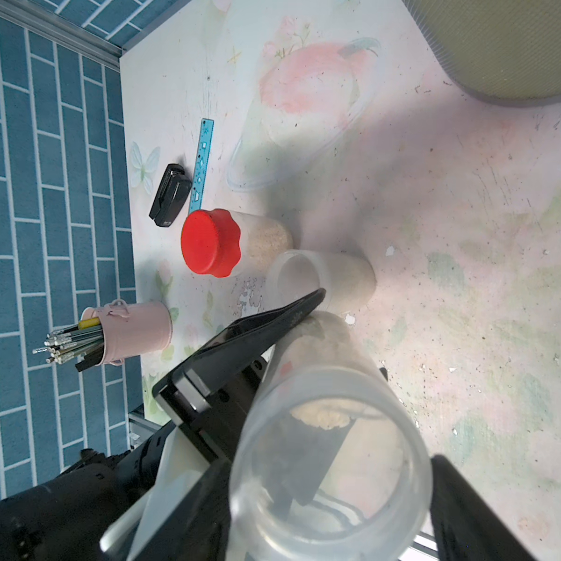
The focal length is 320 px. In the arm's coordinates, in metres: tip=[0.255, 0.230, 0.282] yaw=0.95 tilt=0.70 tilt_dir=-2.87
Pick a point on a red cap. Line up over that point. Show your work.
Red cap: pixel (212, 243)
Going straight down, the gripper lands at: (470, 334)
Offset right in the picture ≈ -0.231 m
Offset up in the picture ≈ 0.086 m
Picture right, in the arm's axes = (cos(yaw), sin(yaw)) = (cos(0.95), sin(0.95)) = (0.582, 0.813)
Picture up, in the arm's axes = (-sin(yaw), cos(yaw)) = (-0.813, 0.582)
Move = offset right × picture right + offset up × picture up = -0.231 × (0.582, 0.813) + 0.086 × (-0.813, 0.582) = (-0.204, -0.138) m
Goal = tip + move = (0.255, 0.230) + (-0.204, -0.138) = (0.051, 0.092) m
Distance to move = √((-0.204)² + (-0.138)²) = 0.246 m
Lined up to begin with (within 0.02 m)? 0.246 ≥ 0.02, so no
